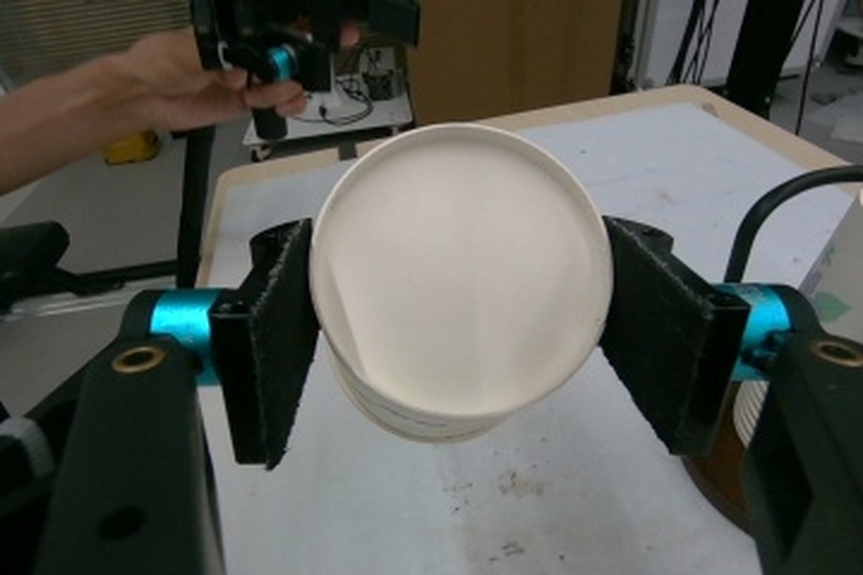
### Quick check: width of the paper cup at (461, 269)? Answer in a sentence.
My estimate is 5.8cm.

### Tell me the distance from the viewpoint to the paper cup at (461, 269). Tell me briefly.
10.4cm from the camera.

